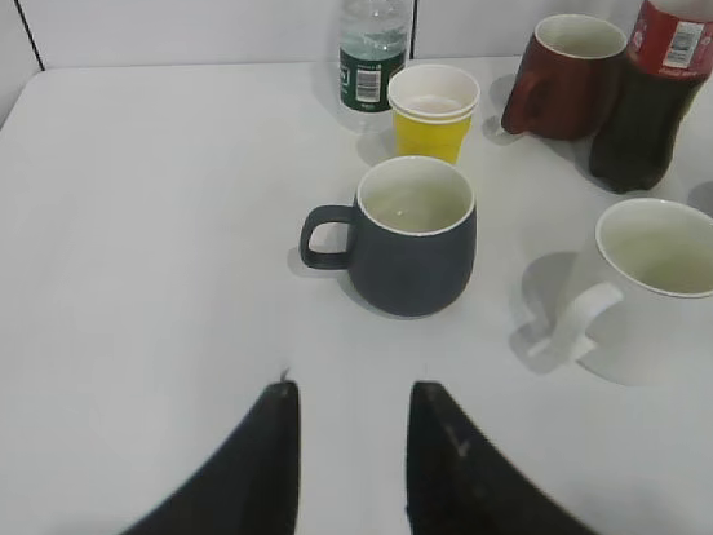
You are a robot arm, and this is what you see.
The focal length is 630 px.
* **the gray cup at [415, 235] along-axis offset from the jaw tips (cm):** 26.5
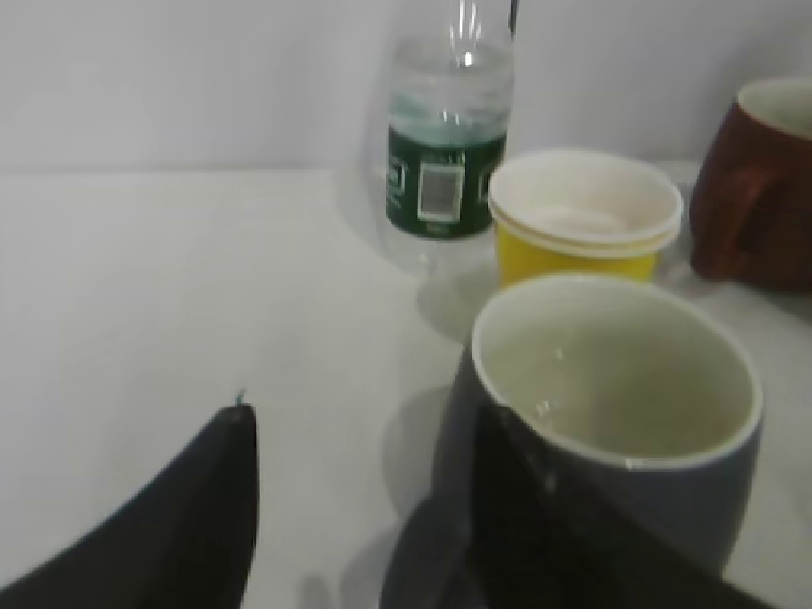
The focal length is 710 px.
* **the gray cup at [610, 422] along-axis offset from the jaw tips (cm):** 8.7
